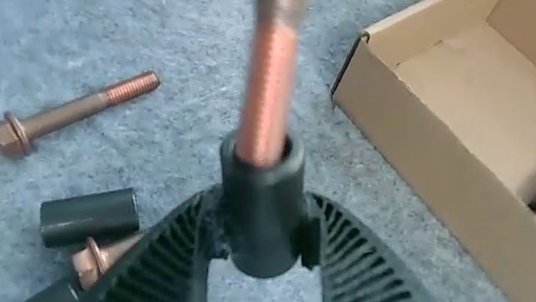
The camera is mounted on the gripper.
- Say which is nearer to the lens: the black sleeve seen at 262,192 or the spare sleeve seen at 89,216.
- The black sleeve.
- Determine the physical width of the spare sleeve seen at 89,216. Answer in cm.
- Probably around 1.6 cm.
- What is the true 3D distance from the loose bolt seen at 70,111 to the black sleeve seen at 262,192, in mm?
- I get 146 mm.
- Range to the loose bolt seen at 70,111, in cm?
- The camera is 20.9 cm from the loose bolt seen at 70,111.
